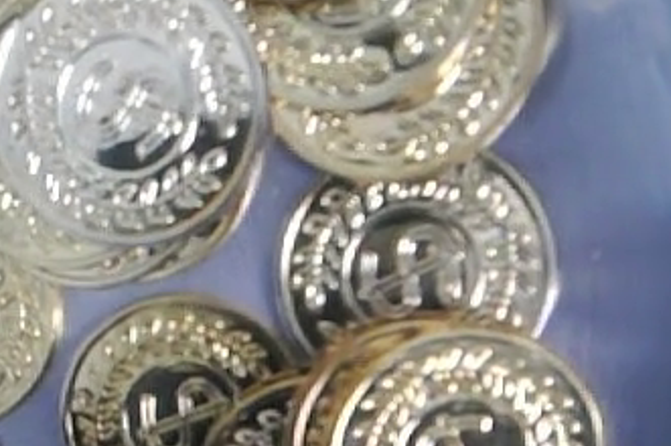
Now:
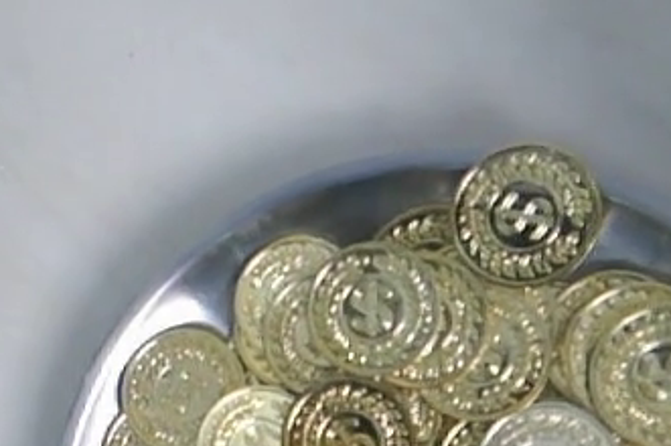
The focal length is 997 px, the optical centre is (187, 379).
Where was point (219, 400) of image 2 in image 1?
out of view
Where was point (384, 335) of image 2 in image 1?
out of view
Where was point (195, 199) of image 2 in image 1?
out of view
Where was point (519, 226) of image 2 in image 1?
out of view
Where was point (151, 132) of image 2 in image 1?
out of view
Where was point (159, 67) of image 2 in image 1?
out of view
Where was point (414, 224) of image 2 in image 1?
out of view
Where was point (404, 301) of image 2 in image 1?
out of view
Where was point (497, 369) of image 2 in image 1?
out of view
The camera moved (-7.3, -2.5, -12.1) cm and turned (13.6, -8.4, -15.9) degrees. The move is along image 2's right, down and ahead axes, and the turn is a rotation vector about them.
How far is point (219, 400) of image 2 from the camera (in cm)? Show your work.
Same point in image 1: out of view, so can't triangulate
Estimated depth: about 27.4 cm
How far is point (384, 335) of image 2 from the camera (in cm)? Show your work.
Same point in image 1: out of view, so can't triangulate
Estimated depth: about 25.8 cm
